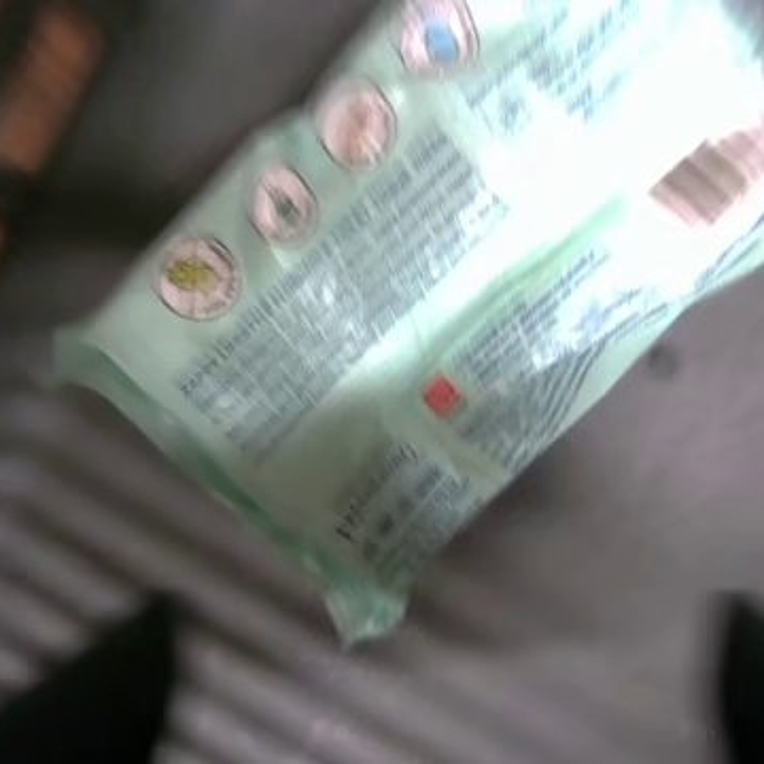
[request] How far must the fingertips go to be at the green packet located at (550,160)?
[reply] roughly 8.2 centimetres
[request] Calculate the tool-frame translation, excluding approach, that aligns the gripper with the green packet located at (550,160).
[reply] 2.1 centimetres right and 5.4 centimetres up
